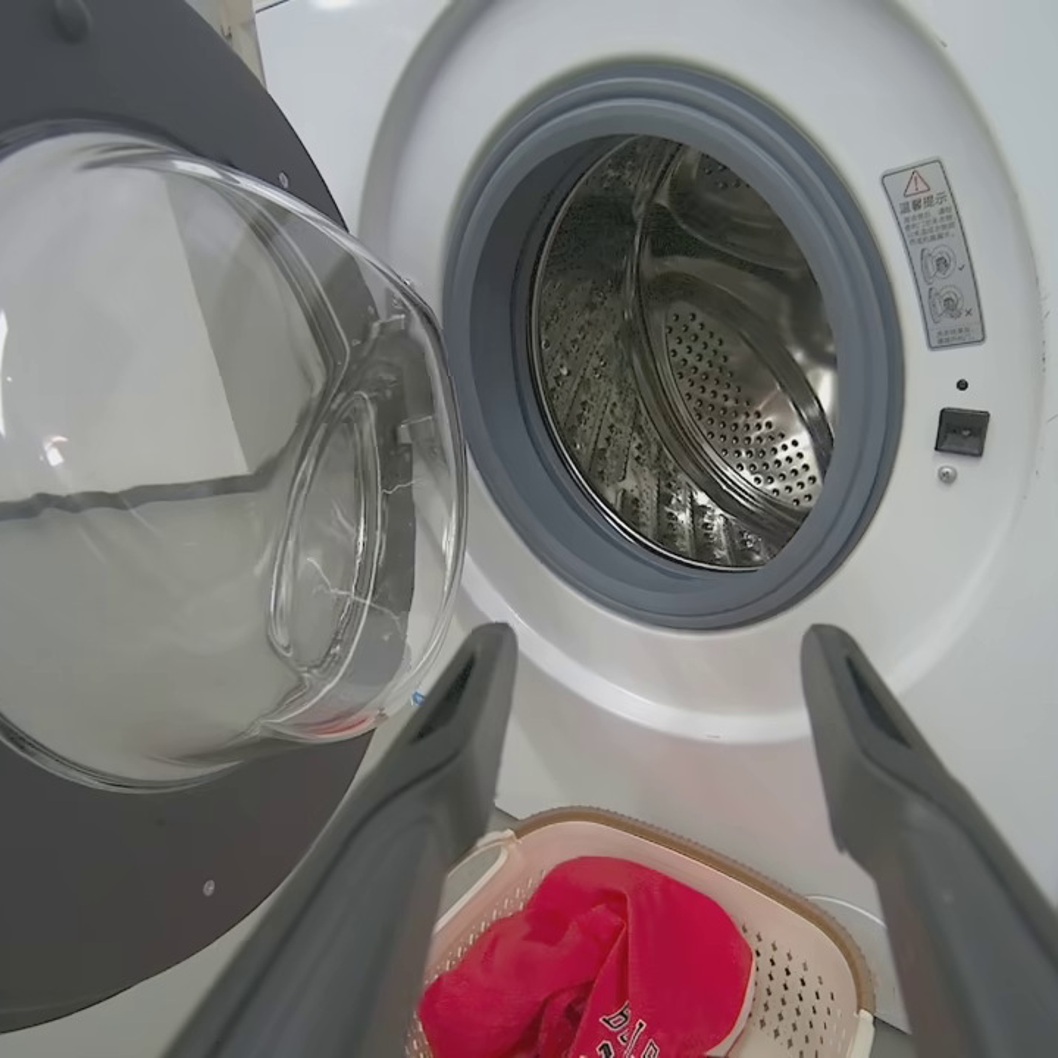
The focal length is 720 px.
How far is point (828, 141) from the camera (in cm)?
32.0
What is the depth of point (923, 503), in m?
0.361
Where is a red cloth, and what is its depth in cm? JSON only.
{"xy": [607, 974], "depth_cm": 41.6}
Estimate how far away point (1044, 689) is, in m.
0.340
